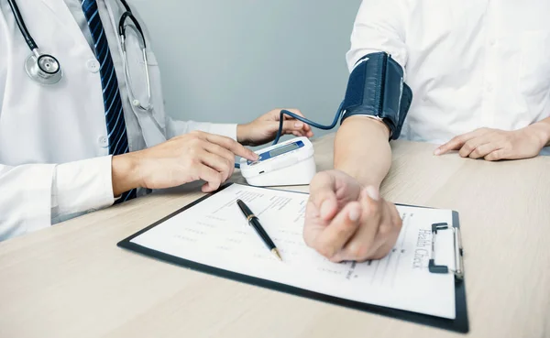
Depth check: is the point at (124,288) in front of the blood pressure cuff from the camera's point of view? yes
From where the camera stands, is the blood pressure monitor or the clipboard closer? the clipboard
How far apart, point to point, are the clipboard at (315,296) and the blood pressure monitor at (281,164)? 25.6 cm
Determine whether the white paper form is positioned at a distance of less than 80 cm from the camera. yes
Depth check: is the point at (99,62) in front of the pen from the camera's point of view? no
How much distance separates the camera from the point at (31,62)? 65.9 cm
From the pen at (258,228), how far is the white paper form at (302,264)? 6.6 cm
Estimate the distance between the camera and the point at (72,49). 71.3 cm
